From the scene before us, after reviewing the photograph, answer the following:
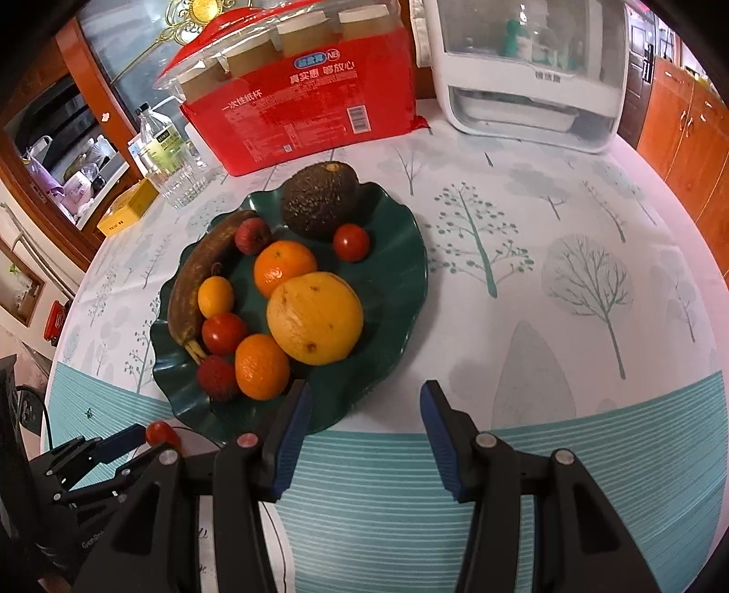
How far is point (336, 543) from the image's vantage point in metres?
0.124

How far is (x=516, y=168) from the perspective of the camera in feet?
0.787

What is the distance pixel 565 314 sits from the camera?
15.9 cm

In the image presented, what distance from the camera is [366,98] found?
25.5 cm

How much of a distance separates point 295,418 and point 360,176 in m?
0.262

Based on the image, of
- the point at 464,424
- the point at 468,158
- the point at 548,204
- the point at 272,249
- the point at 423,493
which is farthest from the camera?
the point at 468,158

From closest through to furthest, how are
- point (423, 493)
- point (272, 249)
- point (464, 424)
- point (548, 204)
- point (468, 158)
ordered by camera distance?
point (464, 424), point (423, 493), point (272, 249), point (548, 204), point (468, 158)

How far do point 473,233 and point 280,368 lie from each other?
0.575 ft

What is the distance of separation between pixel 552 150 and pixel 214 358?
42.2cm

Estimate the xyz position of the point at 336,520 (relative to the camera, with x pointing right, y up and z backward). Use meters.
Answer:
(-0.017, -0.122, -0.131)

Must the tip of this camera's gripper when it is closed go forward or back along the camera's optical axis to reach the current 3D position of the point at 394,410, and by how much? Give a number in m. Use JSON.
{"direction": "forward", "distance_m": 0.029}

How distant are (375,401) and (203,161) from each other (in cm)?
49.0

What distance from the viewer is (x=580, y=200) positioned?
204mm

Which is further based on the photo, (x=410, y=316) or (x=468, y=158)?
(x=468, y=158)

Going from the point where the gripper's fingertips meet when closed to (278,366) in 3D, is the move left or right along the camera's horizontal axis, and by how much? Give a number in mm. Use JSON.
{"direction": "left", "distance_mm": 51}

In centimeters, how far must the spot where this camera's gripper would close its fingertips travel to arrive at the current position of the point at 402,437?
4.5

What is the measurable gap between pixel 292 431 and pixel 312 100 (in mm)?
333

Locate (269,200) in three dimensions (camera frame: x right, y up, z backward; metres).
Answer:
(-0.098, 0.115, -0.255)

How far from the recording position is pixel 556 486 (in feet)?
0.166

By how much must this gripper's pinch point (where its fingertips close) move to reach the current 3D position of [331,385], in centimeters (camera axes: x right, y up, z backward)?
(-2.1, -0.5, -3.0)

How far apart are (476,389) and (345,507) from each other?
10.5cm

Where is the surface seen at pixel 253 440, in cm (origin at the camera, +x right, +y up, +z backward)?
(-3.5, -3.9, -7.6)

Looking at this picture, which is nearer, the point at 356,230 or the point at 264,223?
the point at 356,230

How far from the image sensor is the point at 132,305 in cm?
27.0

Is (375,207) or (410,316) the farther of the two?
(375,207)

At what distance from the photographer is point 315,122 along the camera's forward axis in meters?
0.280

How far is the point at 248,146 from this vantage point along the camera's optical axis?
297mm
